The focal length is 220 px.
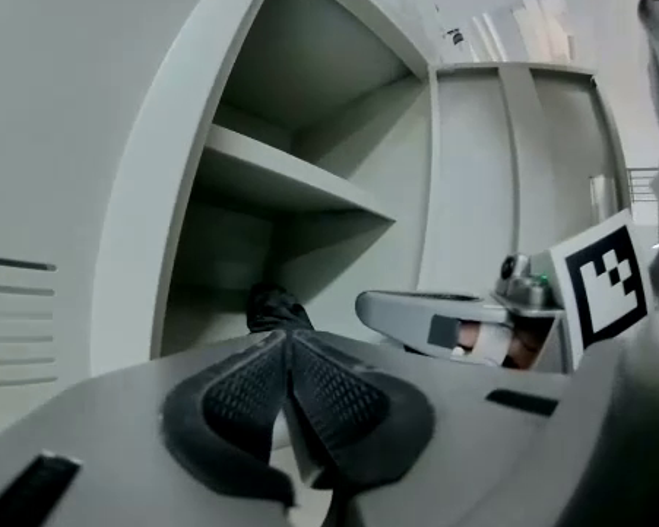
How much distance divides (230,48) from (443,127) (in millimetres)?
272

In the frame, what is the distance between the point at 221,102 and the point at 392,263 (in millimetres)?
512

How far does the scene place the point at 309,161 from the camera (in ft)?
1.574

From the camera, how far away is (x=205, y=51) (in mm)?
71

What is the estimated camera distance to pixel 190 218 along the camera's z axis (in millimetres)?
422

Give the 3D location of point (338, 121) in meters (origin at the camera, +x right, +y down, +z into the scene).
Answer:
(0.028, -0.298, 0.411)

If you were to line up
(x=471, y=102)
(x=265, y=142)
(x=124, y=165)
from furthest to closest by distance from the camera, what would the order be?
(x=265, y=142), (x=471, y=102), (x=124, y=165)

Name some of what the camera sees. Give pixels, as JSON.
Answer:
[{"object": "umbrella", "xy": [276, 308]}]

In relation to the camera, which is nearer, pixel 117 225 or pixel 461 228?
pixel 117 225

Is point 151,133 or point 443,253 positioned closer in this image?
point 151,133

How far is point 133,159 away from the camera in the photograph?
2.56 inches

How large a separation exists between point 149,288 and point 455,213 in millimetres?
293

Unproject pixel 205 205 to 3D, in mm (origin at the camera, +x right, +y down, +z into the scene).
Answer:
(-281, -128, 436)

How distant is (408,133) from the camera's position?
28.7 cm

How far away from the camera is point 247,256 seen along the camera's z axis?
52.4cm

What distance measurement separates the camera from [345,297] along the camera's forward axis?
0.357 m

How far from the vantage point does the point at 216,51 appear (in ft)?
0.246

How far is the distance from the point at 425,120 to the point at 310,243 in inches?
11.52
